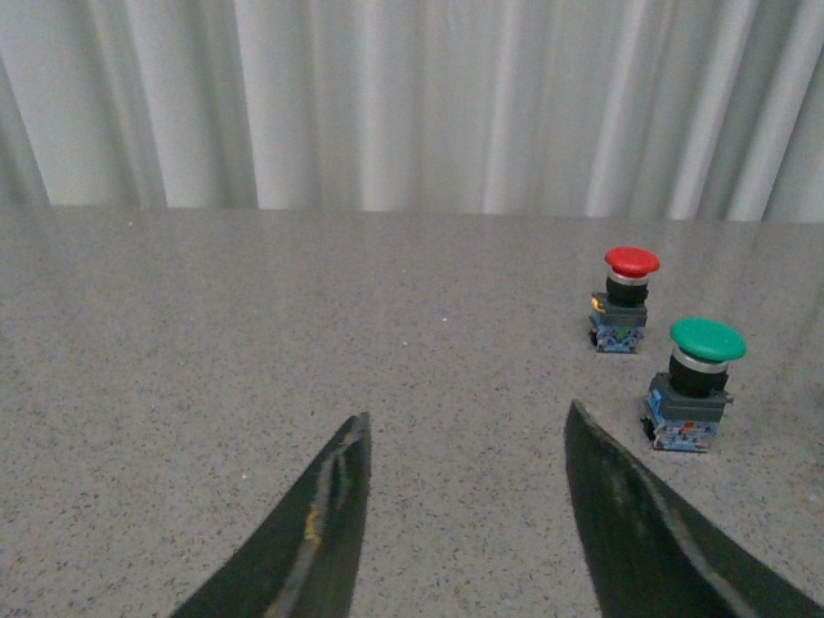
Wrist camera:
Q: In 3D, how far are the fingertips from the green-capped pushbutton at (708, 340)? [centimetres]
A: The distance from the fingertips to the green-capped pushbutton at (708, 340) is 23.1 cm.
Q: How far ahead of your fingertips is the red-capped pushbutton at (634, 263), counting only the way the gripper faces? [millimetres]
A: The red-capped pushbutton at (634, 263) lies ahead of the gripper tips, along the gripper axis, by 256 mm.
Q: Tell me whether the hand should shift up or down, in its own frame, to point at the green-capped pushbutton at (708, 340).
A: For pointing at the green-capped pushbutton at (708, 340), the required vertical shift in the gripper's own frame is down.
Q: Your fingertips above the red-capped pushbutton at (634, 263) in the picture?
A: No.
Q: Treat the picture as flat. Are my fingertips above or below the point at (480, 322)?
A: In the picture, the fingertips are below the point at (480, 322).
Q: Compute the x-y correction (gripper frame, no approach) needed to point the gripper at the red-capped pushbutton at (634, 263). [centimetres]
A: To center the red-capped pushbutton at (634, 263) on the tool axis, the gripper moves 15.0 cm to the right and 8.0 cm down.
